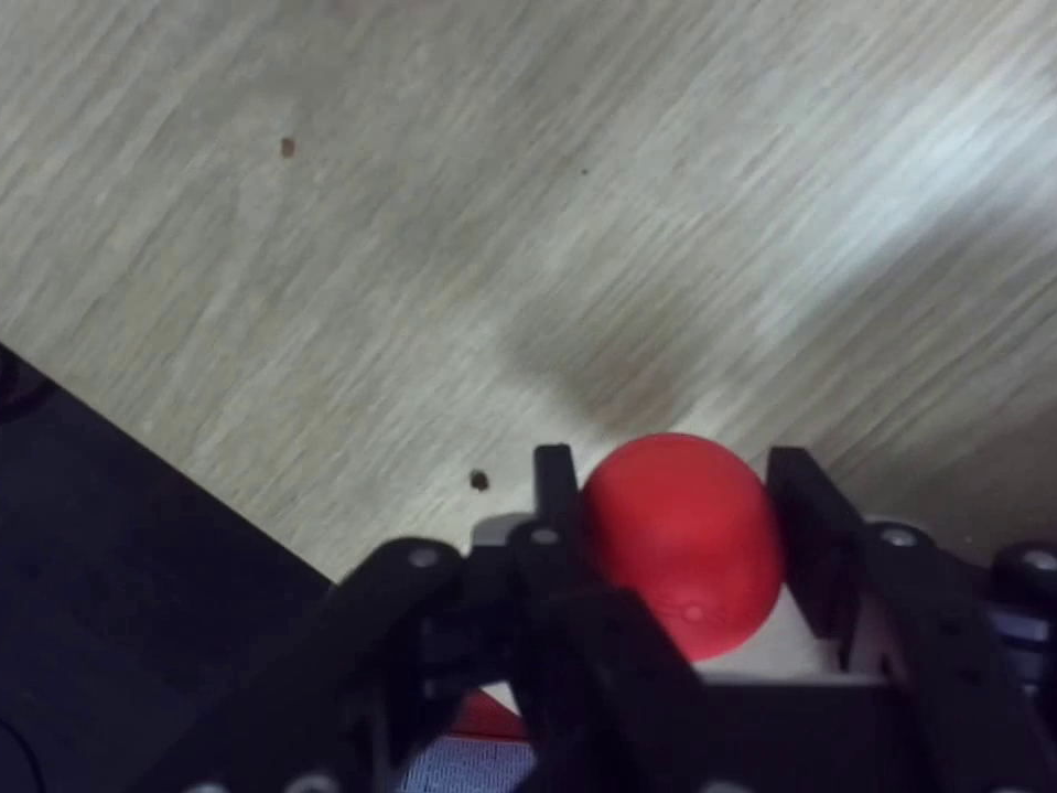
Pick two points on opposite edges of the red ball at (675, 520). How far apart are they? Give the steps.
Actual size ~ 4.1 cm
Endpoints: (609, 454), (770, 615)
Apparent size = sqrt((770 - 609)**2 + (615 - 454)**2) = 228 px
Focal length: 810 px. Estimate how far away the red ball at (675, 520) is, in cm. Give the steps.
Depth = focal length * actual size / apparent size = 810 * 4.1 / 228 = 14.6 cm
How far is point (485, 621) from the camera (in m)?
0.117
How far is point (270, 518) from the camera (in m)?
0.205
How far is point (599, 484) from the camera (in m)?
0.152
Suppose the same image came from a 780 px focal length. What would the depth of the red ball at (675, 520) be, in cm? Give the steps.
Depth = focal length * actual size / apparent size = 780 * 4.1 / 228 = 14.0 cm
